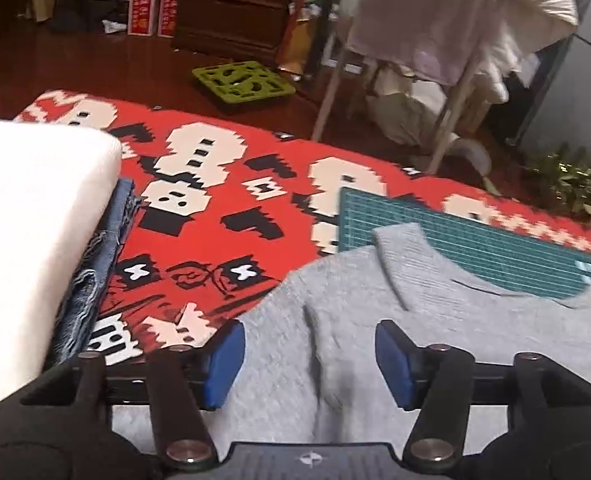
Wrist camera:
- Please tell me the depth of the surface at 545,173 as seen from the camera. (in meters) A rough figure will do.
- 1.42 meters.
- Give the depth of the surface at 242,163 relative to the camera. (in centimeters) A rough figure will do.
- 35 centimeters.
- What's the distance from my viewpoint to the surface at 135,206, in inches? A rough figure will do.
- 11 inches.
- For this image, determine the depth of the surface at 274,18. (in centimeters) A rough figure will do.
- 153 centimeters.
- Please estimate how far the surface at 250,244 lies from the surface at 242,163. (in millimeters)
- 94 millimeters.
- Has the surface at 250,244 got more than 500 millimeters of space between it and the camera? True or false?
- False.
